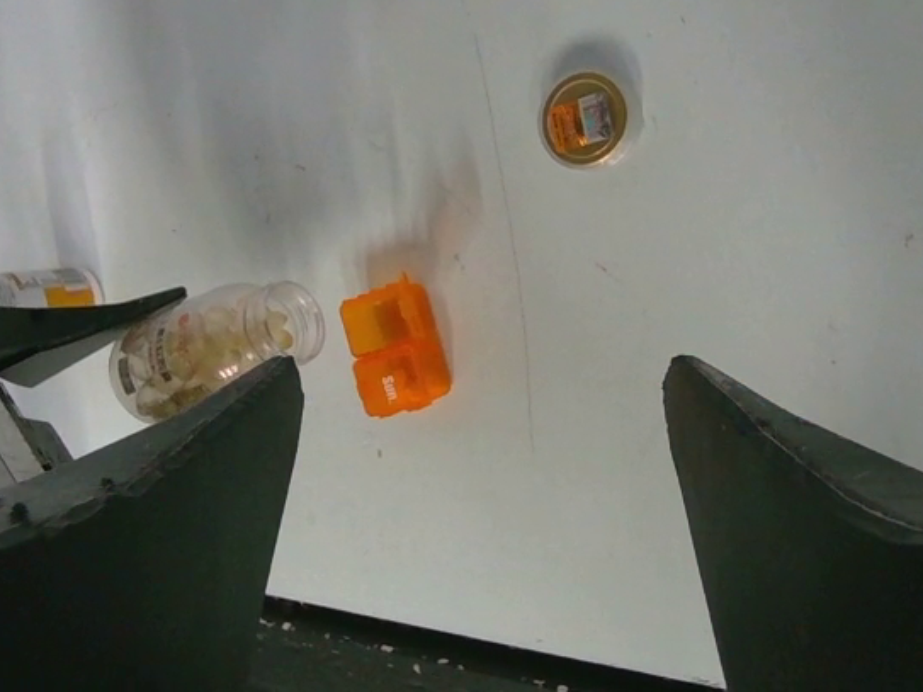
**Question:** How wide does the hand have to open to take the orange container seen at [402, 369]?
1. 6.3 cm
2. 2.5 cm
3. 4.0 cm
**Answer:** 3

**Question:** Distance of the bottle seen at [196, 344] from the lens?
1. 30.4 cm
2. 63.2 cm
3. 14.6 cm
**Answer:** 1

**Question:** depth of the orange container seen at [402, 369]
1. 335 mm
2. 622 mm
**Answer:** 1

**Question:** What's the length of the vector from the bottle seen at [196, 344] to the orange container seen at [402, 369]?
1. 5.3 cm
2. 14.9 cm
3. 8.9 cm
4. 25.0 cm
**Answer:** 3

